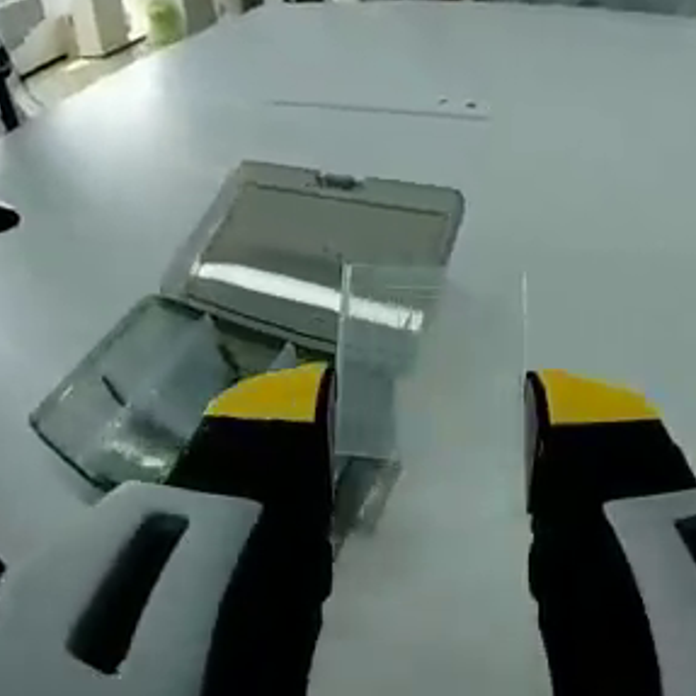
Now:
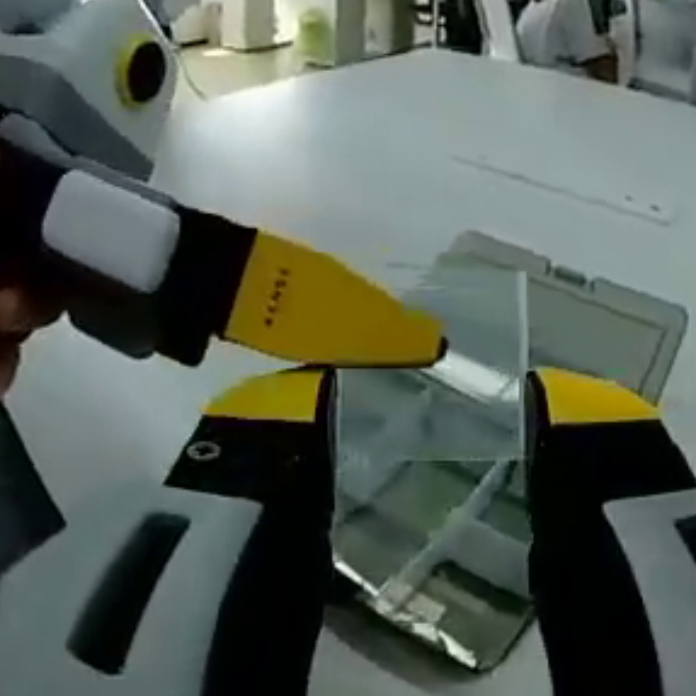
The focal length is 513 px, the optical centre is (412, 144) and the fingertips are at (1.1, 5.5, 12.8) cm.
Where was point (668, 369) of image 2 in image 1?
[448, 252]
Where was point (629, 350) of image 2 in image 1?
[408, 241]
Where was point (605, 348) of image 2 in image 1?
[381, 243]
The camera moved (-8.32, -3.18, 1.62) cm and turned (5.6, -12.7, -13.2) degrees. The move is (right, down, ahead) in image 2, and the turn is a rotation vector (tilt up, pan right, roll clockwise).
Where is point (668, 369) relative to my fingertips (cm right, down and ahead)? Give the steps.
Same point in image 1: (448, 252)
Lens distortion: too large to triangulate
Depth: about 24.4 cm
Right of the camera: about 14.5 cm
Down from the camera: about 12.8 cm
Offset = (right, down, depth) - fingertips = (14.5, 12.8, 24.4) - (1.1, 5.5, 12.8) = (13.4, 7.3, 11.6) cm
Between the fingers? no
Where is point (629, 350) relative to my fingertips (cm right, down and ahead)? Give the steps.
Same point in image 1: (408, 241)
Lens distortion: too large to triangulate
Depth: about 26.0 cm
Right of the camera: about 12.5 cm
Down from the camera: about 11.9 cm
Offset = (right, down, depth) - fingertips = (12.5, 11.9, 26.0) - (1.1, 5.5, 12.8) = (11.4, 6.4, 13.2) cm
Between the fingers? no
